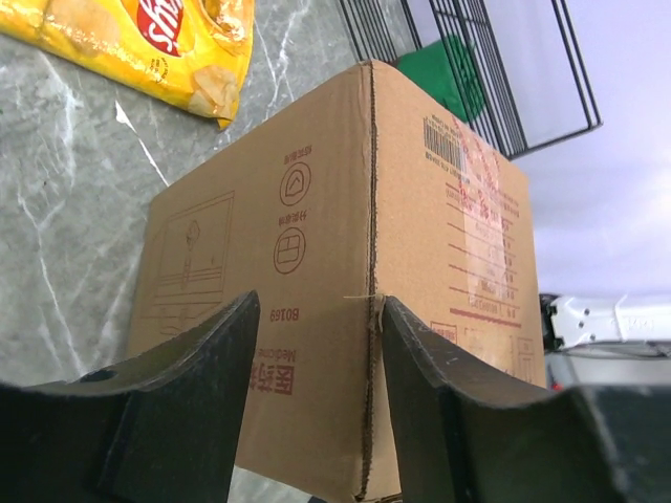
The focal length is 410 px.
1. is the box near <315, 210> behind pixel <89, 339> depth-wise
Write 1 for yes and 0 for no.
0
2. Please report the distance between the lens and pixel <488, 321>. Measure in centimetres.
Approx. 20.9 cm
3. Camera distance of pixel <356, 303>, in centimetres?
Approx. 15.2 cm
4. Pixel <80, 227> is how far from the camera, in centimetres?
Approx. 32.3 cm
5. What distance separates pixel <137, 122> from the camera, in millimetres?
Approx. 370 mm
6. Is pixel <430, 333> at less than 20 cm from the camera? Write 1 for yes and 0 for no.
1
